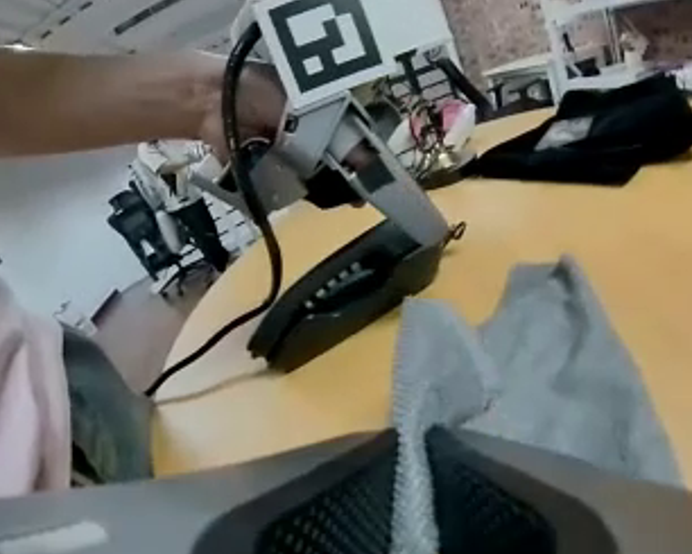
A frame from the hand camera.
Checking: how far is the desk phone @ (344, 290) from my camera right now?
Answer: 32.4 cm
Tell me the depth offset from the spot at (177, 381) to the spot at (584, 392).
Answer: -25.8 cm
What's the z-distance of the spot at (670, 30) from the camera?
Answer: 122.3 cm
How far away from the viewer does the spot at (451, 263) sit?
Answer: 36.0 cm
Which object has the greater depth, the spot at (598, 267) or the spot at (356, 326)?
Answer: The spot at (356, 326)
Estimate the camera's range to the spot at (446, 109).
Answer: 71.2 cm
